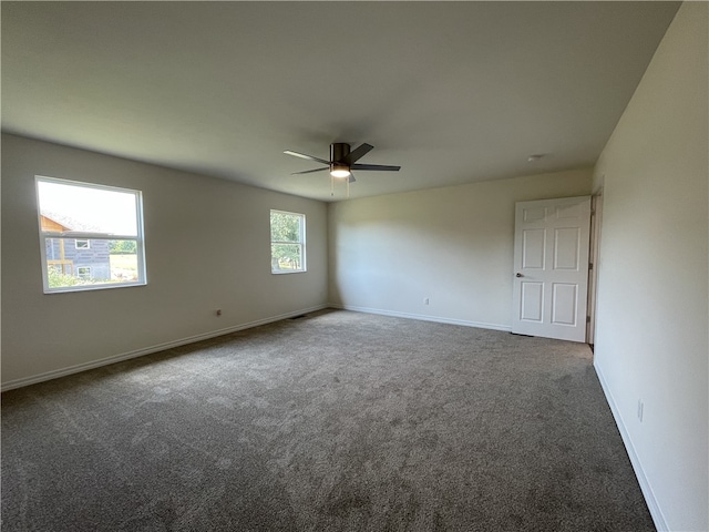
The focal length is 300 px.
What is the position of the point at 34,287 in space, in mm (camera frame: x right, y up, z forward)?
(-3144, -213, 2932)

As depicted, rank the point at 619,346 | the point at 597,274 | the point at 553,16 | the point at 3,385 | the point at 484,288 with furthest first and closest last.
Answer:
1. the point at 484,288
2. the point at 597,274
3. the point at 3,385
4. the point at 619,346
5. the point at 553,16

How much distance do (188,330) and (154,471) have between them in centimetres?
275

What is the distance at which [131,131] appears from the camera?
273 cm

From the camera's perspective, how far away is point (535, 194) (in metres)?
4.45

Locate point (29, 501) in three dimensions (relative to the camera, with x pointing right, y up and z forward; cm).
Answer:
(-171, -124, 157)

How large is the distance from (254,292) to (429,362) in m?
3.20

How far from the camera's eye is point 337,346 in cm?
405

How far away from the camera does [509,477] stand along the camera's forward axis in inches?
67.2

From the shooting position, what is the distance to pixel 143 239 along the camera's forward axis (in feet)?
12.3

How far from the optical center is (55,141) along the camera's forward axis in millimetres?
2951

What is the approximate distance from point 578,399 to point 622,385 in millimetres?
492

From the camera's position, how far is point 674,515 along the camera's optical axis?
1265 millimetres

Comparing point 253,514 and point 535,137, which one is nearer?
point 253,514

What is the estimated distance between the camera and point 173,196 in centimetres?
402

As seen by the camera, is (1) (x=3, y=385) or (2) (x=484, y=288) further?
(2) (x=484, y=288)

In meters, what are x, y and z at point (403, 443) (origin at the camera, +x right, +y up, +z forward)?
(0.33, -1.20, 2.02)

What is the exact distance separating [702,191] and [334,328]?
4.37 m

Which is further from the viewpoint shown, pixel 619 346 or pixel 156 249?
pixel 156 249

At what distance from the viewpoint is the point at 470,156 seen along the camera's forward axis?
3.56 metres

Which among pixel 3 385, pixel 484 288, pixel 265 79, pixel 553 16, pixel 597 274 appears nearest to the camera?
pixel 553 16

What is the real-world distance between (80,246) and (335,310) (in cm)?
422

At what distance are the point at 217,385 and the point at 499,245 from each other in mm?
4353
